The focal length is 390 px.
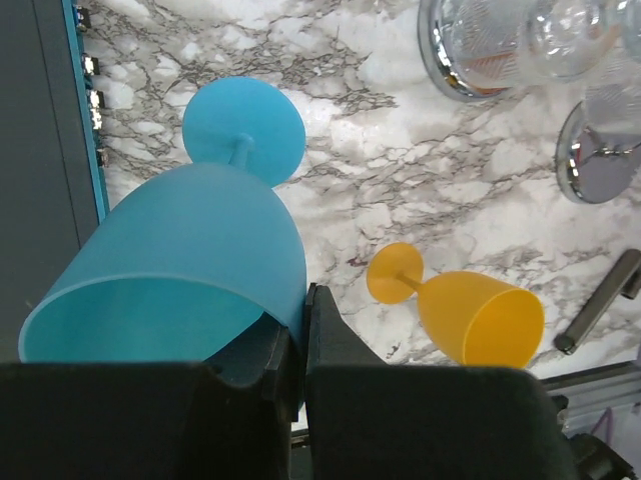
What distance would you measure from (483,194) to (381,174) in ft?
0.476

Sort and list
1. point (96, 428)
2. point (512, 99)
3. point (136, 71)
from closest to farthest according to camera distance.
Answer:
1. point (96, 428)
2. point (136, 71)
3. point (512, 99)

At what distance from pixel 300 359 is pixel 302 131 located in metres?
0.161

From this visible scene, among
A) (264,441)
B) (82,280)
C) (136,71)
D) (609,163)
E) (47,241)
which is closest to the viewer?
(264,441)

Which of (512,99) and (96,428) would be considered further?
(512,99)

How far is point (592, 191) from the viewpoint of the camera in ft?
1.699

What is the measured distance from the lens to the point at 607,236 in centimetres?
58.2

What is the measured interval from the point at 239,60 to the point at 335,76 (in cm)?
9.0

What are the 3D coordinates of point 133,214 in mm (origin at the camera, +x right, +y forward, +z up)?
(-54, 111, 9)

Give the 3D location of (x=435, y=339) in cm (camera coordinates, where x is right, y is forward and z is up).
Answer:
(9.6, 33.8, -8.2)

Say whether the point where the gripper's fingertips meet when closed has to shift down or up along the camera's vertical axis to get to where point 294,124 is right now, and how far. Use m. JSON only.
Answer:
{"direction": "up", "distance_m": 0.091}

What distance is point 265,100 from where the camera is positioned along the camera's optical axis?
22.5 cm

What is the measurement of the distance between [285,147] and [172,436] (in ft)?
0.731

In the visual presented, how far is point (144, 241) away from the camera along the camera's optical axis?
10.0 centimetres

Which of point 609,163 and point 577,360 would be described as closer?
point 609,163

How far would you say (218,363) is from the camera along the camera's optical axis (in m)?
0.077

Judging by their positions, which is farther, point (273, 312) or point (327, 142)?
point (327, 142)

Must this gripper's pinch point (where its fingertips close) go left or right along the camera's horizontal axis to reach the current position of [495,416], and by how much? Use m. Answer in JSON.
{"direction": "right", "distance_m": 0.021}

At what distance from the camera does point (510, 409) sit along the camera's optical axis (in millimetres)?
32

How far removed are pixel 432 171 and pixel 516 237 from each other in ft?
0.550

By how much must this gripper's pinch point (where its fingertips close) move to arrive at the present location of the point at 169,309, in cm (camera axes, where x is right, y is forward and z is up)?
(-5.2, 0.1, -0.6)

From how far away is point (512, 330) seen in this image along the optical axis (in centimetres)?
34.1

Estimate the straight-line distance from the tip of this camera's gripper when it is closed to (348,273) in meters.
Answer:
0.288

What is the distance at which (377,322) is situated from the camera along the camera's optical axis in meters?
0.468

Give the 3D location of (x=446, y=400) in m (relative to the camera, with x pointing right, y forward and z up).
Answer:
(0.010, 0.032, -0.013)

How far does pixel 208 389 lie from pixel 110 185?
0.339 metres

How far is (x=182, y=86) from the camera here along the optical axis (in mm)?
329
